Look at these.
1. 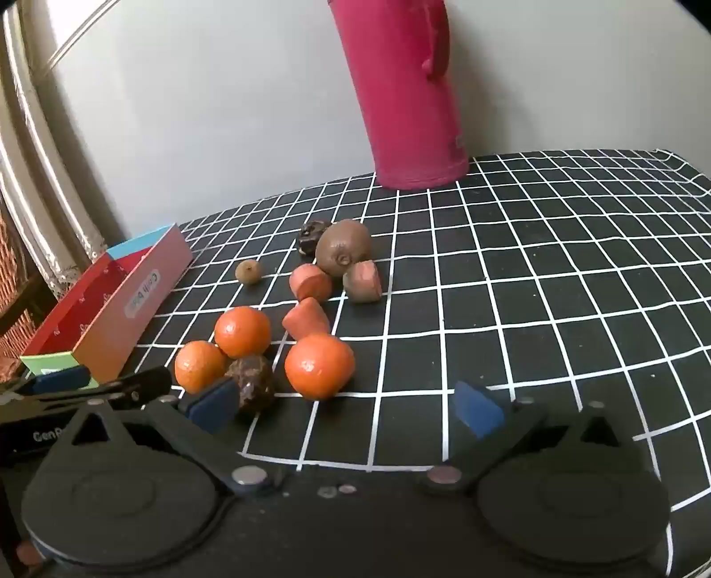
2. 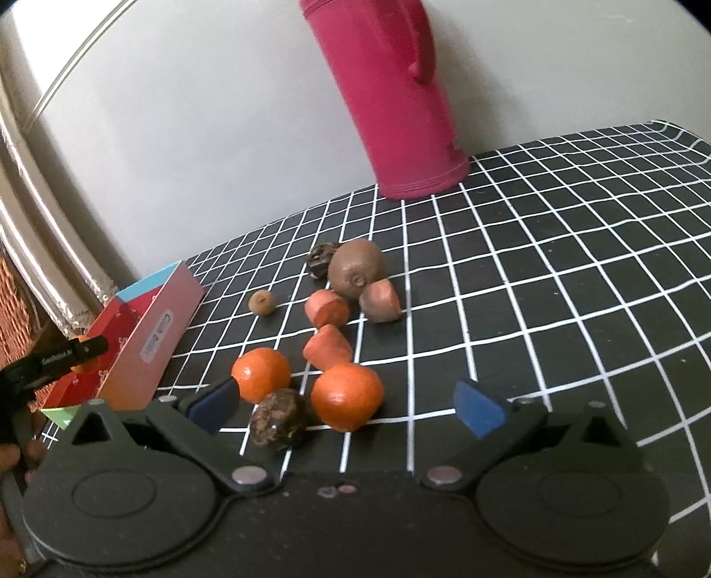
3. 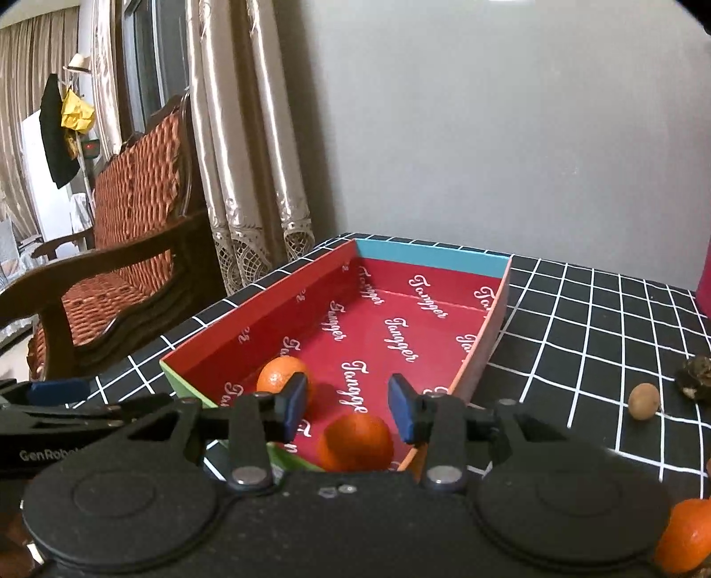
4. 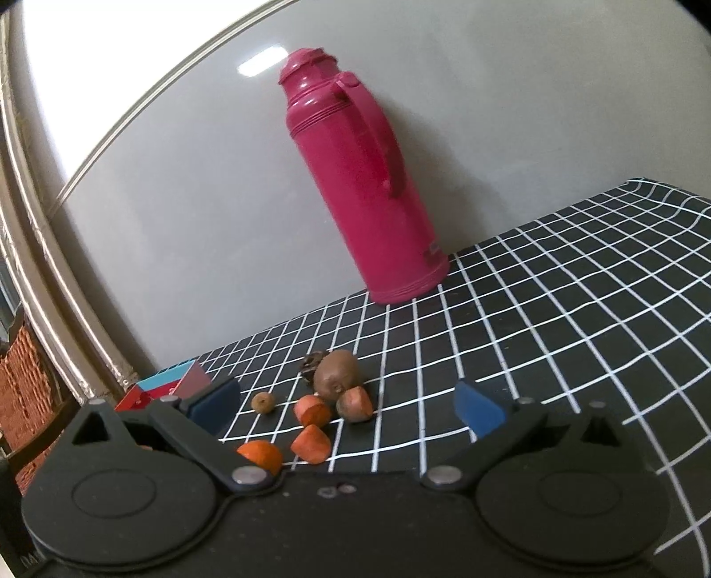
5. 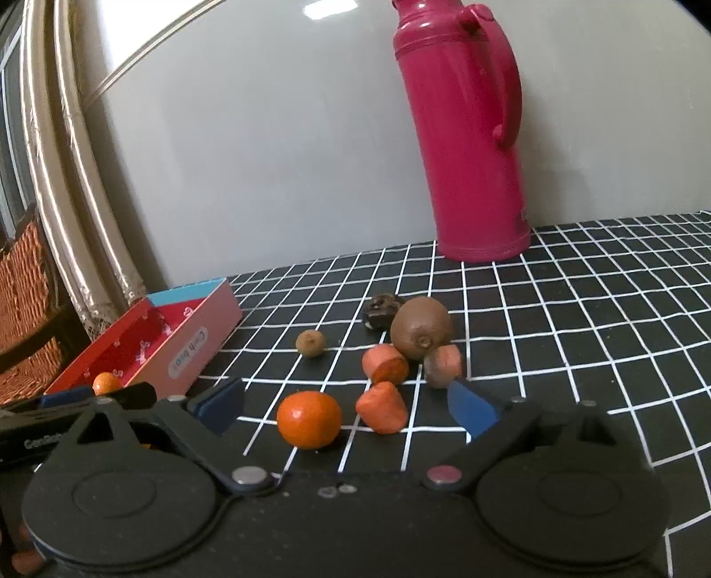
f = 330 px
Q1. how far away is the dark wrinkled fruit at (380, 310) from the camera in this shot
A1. 31 centimeters

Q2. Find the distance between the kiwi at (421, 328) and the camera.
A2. 24 centimeters

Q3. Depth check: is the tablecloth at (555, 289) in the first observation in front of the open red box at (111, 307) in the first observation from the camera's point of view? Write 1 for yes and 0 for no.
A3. 1

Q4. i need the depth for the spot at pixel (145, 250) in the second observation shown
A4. 66 centimeters

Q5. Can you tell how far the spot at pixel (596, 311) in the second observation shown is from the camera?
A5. 17 centimeters

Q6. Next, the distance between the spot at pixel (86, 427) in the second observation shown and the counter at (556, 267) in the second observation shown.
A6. 28 centimeters

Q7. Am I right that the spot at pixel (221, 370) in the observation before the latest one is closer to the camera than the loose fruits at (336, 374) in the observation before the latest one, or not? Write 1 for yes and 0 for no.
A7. 0

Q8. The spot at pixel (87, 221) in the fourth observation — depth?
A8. 63 centimeters

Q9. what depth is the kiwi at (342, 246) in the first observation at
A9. 26 centimeters

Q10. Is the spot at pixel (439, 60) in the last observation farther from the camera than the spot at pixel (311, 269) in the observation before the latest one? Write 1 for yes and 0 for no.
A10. 0

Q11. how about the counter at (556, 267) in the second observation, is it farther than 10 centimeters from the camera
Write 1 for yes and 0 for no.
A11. 1

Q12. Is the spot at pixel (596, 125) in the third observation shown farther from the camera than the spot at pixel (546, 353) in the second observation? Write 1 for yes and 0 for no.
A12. 1

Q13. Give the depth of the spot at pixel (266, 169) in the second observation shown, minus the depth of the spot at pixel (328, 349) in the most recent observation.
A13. 20 centimeters

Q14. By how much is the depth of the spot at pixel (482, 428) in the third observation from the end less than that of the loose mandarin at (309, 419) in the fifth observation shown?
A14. 11 centimeters

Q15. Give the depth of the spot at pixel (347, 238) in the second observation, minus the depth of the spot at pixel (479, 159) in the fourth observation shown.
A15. -9 centimeters

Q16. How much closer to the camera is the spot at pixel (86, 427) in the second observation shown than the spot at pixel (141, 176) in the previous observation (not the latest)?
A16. 50 centimeters

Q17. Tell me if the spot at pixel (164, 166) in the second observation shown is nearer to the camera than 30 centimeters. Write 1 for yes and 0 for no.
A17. 0

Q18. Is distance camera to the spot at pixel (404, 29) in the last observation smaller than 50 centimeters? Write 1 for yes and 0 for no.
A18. 1

